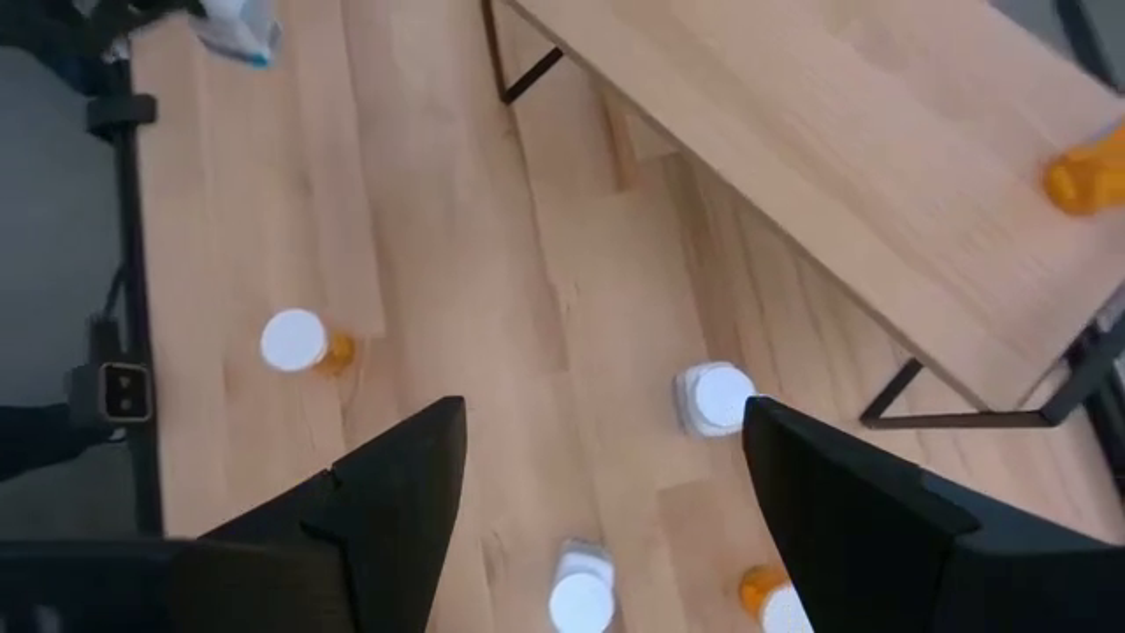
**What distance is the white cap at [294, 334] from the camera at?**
39.6 cm

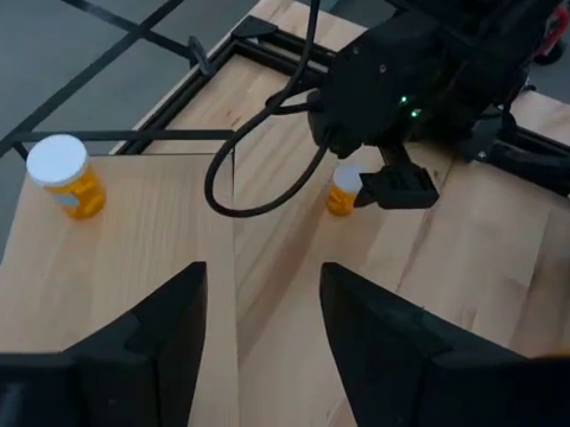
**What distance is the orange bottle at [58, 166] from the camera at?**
28.6 cm

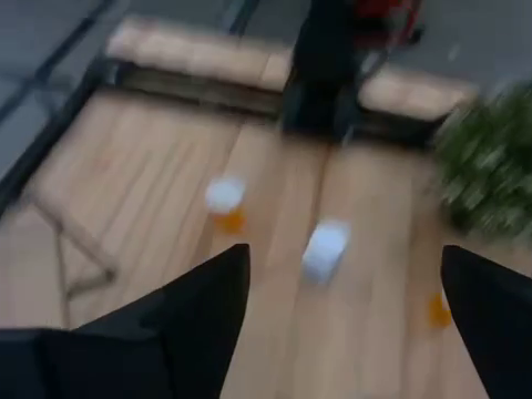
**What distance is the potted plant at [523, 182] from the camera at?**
35.5 cm

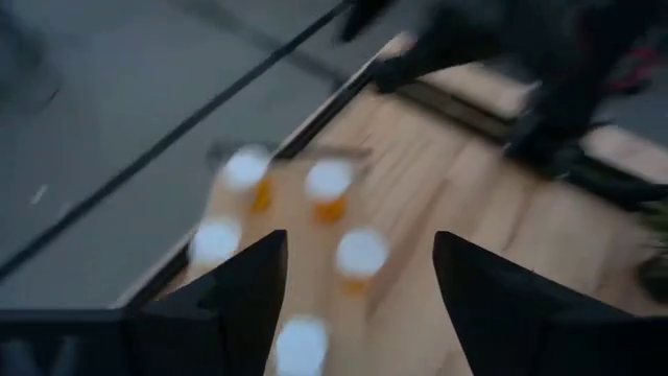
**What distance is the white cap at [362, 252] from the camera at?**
31.1 cm

